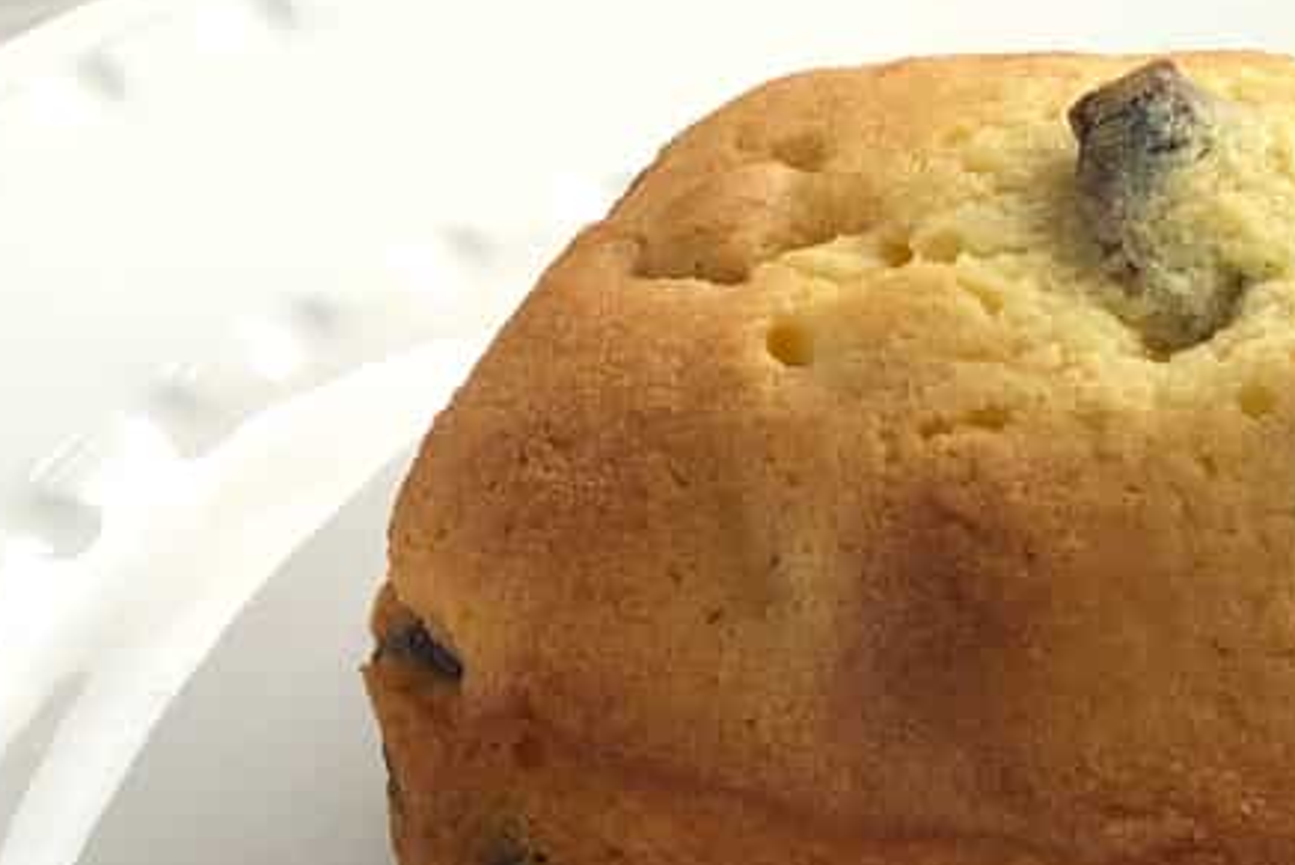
The camera is separated from the chocolate chip at (1142, 200) by thirty-four centimetres.
